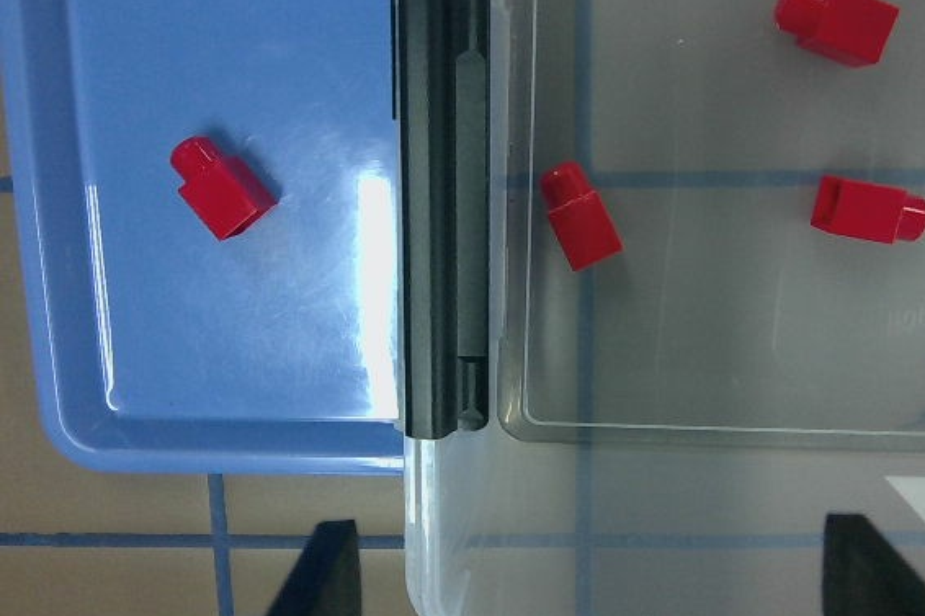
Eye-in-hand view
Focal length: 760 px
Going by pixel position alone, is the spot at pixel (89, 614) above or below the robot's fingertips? below
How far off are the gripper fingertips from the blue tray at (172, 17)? roughly 40.6 centimeters
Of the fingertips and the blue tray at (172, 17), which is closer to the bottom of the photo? the fingertips
